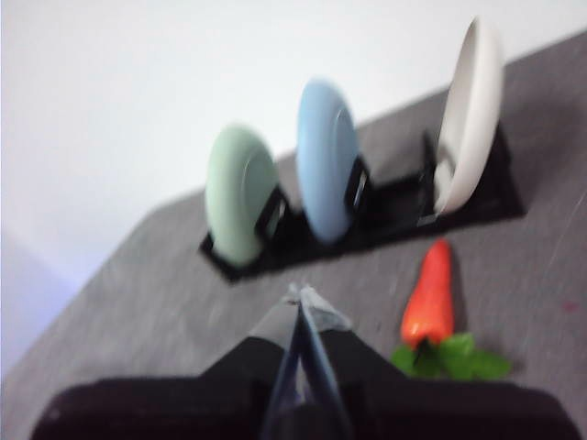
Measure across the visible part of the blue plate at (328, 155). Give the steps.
Real size: about 18.1 cm
Edge pixels: (328, 82), (328, 242)
Size in the image = 242 - 82 = 160 px
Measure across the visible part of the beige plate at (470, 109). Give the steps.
Real size: about 17.2 cm
Edge pixels: (448, 212), (491, 29)
Size in the image = sqrt((491 - 448)^2 + (212 - 29)^2) = 188 px
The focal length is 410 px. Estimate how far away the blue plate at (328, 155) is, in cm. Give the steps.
Distance from the camera = focal length * real size / size in the image = 410 * 18.1 / 160 = 46.4 cm
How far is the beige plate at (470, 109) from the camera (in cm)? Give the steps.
Distance from the camera = focal length * real size / size in the image = 410 * 17.2 / 188 = 37.5 cm
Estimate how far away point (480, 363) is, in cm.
29.7
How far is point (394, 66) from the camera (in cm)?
74.2
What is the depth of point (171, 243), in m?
0.875
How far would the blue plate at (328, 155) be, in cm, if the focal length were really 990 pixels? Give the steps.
Distance from the camera = focal length * real size / size in the image = 990 * 18.1 / 160 = 112.0 cm
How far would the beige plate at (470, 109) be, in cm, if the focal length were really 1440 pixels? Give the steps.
Distance from the camera = focal length * real size / size in the image = 1440 * 17.2 / 188 = 131.7 cm
